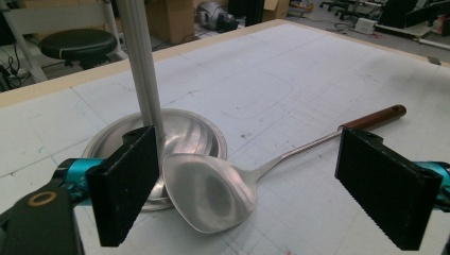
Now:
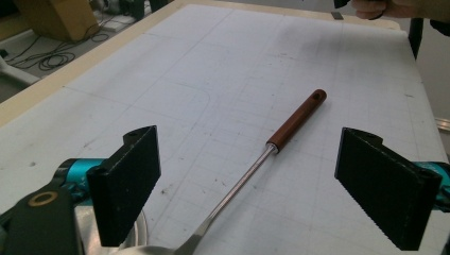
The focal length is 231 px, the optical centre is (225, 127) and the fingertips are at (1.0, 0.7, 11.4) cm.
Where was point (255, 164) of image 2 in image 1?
[322, 138]
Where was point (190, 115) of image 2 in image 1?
[274, 95]
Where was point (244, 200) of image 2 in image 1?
[309, 161]
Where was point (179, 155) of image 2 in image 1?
[260, 118]
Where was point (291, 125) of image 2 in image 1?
[363, 122]
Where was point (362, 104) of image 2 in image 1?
[445, 130]
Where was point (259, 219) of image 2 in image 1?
[319, 177]
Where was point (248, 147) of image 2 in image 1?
[320, 129]
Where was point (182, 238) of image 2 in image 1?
[251, 167]
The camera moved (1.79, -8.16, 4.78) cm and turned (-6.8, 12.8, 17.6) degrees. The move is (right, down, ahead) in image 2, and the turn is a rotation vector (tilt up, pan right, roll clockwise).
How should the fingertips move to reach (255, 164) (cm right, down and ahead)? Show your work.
Same point in image 1: (322, 138)
Lens distortion: small
Corrected for the turn = (322, 138) rotated by (6.8, -12.8, -17.6) degrees = (262, 90)
Parallax in y = 90 - 164 = -74 px
Pixels from centre = 90 - 127 = -37 px
Depth = (focal length * move down - pixels from centre * move ahead) / parallax = (231 * (-8.16) - (-37) * 4.78) / (-74) = (-1884.96 - (-176.86)) / (-74) = -1708.1 / (-74) = 23.1 cm
Right of the camera = (x - centre x) * depth / focal length = (255 - 225) * 23.1 / 231 = 3.0 cm
Down from the camera = (y - centre y) * depth / focal length = (164 - 127) * 23.1 / 231 = 3.7 cm
From the fingertips = (right, down, depth) - fingertips = (3.0, 3.7, 23.1) - (1.0, 0.7, 11.4) = (2.0, 3.0, 11.7) cm
Would the fingertips close on that exact spot? no
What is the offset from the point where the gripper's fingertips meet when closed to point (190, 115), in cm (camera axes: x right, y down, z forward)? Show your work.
Same point in image 1: (274, 95)
Lens distortion: small
Corrected for the turn = (274, 95) rotated by (6.8, -12.8, -17.6) degrees = (207, 62)
Parallax in y = 62 - 115 = -53 px
Pixels from centre = 62 - 127 = -65 px
Depth = (focal length * move down - pixels from centre * move ahead) / parallax = (231 * (-8.16) - (-65) * 4.78) / (-53) = (-1884.96 - (-310.7)) / (-53) = -1574.26 / (-53) = 29.7 cm
Right of the camera = (x - centre x) * depth / focal length = (190 - 225) * 29.7 / 231 = -4.5 cm
Down from the camera = (y - centre y) * depth / focal length = (115 - 127) * 29.7 / 231 = -1.5 cm
From the fingertips = (right, down, depth) - fingertips = (-4.5, -1.5, 29.7) - (1.0, 0.7, 11.4) = (-5.5, -2.2, 18.3) cm
Would the fingertips close on that exact spot? no
